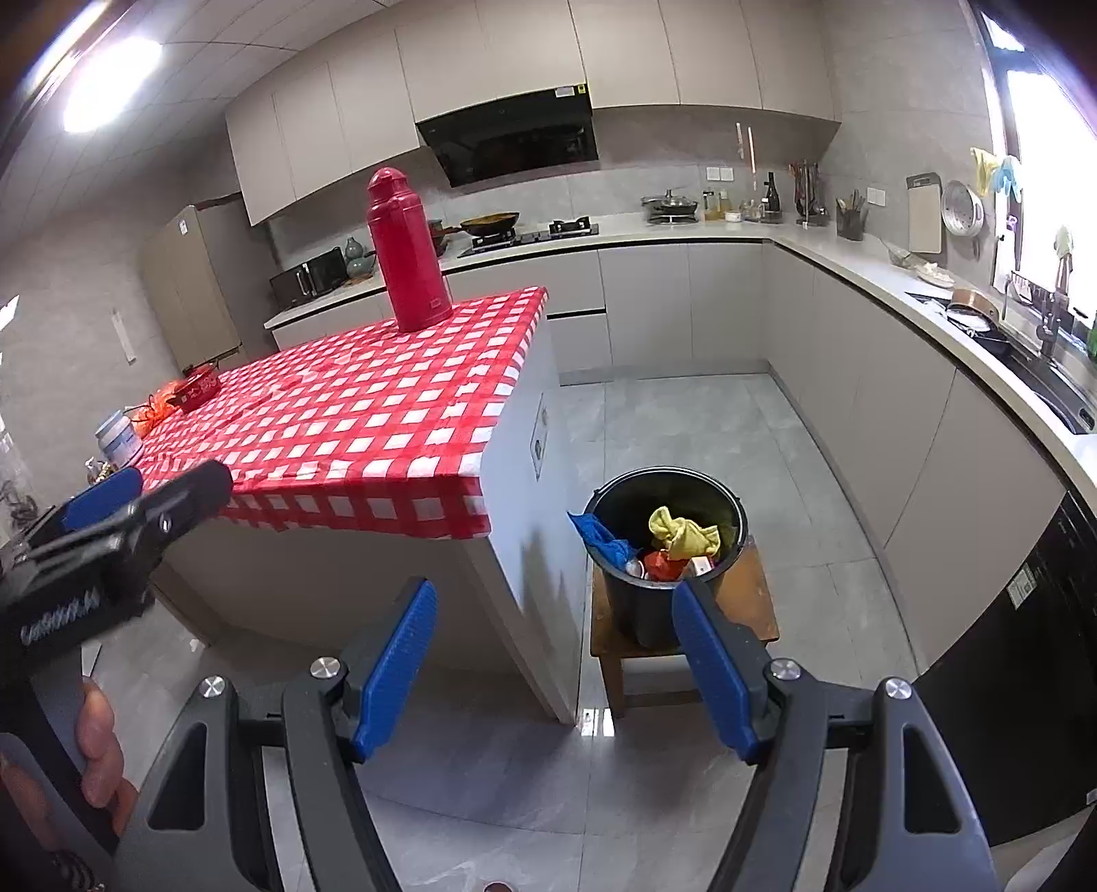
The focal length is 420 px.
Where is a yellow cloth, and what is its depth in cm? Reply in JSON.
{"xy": [683, 537], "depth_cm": 64.6}
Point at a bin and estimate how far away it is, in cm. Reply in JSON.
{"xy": [626, 499], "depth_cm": 69.5}
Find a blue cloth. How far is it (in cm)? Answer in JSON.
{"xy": [618, 552], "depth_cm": 61.2}
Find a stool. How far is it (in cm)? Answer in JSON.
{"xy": [740, 593], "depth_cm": 72.9}
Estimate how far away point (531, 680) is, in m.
0.822
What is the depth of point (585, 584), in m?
1.277
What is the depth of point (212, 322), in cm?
192.0
